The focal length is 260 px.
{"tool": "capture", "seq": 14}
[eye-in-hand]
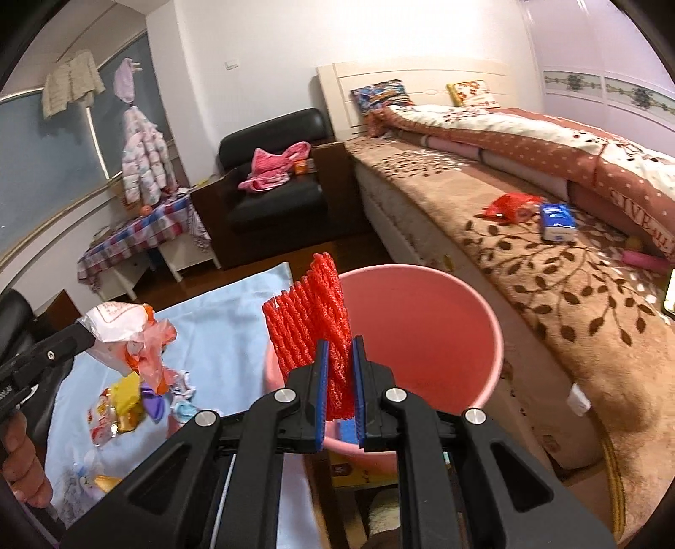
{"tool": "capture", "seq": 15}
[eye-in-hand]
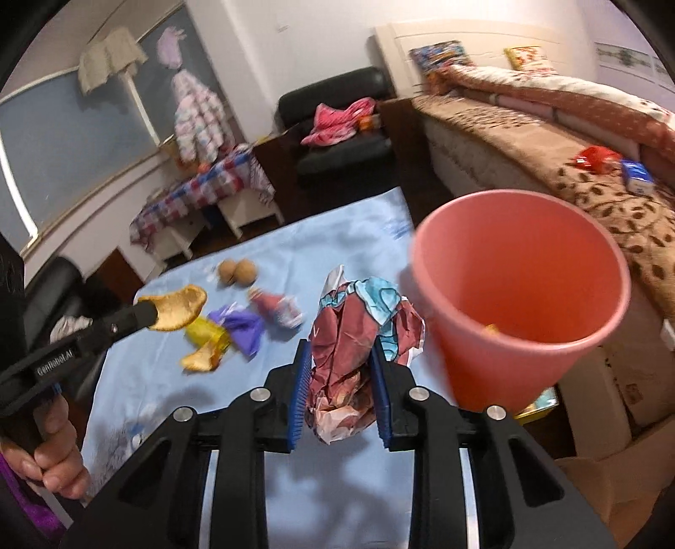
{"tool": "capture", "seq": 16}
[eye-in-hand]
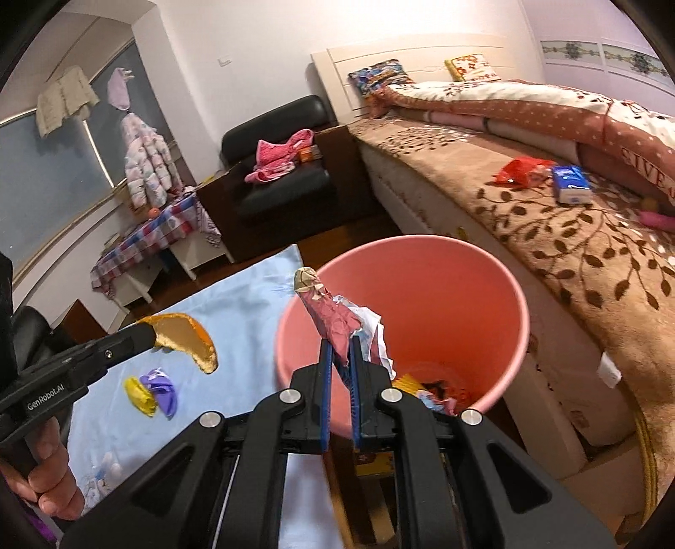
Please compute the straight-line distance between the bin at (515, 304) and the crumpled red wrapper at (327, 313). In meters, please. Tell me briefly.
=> 0.161 m
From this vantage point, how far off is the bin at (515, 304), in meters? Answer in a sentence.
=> That's 0.180 m.
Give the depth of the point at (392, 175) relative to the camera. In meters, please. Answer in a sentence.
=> I'd estimate 0.851 m.
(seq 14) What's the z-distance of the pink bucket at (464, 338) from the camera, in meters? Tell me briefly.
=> Around 0.263 m.
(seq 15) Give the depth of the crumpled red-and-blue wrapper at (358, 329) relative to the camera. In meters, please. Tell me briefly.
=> 0.111 m from the camera.
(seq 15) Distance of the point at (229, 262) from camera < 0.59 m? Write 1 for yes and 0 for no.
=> 1
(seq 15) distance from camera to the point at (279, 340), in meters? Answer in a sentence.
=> The point at (279, 340) sits about 0.259 m away.
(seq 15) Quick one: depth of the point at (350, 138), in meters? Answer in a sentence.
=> The point at (350, 138) sits about 1.358 m away.
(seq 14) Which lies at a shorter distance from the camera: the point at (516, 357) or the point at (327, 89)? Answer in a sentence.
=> That's the point at (516, 357).
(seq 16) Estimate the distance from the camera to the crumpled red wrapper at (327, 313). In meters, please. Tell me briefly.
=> Around 0.129 m.
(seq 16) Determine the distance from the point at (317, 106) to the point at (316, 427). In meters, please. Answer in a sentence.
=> I'd say 1.921 m.
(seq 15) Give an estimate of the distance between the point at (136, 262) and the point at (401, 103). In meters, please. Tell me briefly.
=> Just about 2.199 m.
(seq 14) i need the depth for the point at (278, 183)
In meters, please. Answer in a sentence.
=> That's 1.441 m.
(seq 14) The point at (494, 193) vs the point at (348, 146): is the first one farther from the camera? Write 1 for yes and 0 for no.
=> 0
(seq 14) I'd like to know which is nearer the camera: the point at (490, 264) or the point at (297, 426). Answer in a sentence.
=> The point at (297, 426) is the nearer one.
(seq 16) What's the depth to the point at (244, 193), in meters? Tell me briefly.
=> 1.460 m from the camera.
